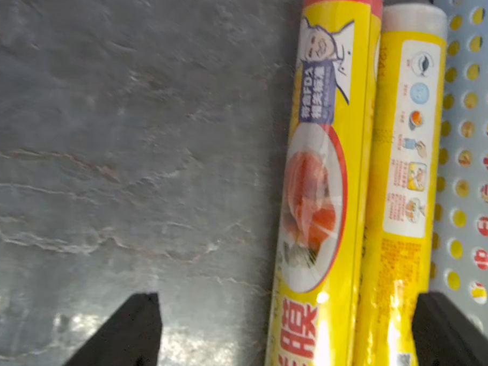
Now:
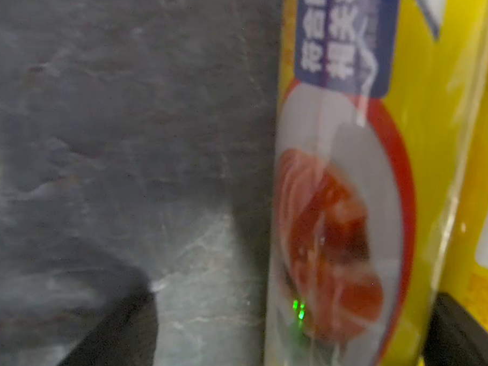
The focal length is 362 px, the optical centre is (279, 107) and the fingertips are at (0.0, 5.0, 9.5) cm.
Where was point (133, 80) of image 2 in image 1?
[223, 127]
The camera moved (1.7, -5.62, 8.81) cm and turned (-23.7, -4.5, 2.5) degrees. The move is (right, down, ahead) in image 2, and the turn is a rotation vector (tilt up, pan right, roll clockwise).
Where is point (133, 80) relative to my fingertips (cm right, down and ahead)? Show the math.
Match in image 1: (223, 127)
Lens distortion: small
Corrected for the turn = (223, 127) rotated by (23.7, 4.5, -2.5) degrees = (247, -26)
Shift in x = 247 - 133 = 114 px
Pixels from centre = 247 - 279 = -32 px
Depth = (focal length × move right - pixels from centre × move ahead) / shift = (362 × 1.7 - (-32) × 8.81) / 114 = (615.4 - (-281.92)) / 114 = 897.32 / 114 = 7.9 cm
Right of the camera = (x - centre x) × depth / focal length = (133 - 279) × 7.9 / 362 = -3.2 cm
Down from the camera = (y - centre y) × depth / focal length = (80 - 107) × 7.9 / 362 = -0.6 cm
From the fingertips = (right, down, depth) - fingertips = (-3.2, -0.6, 7.9) - (0.0, 5.0, 9.5) = (-3.2, -5.6, -1.6) cm
Would closing now pinch that exact spot? no
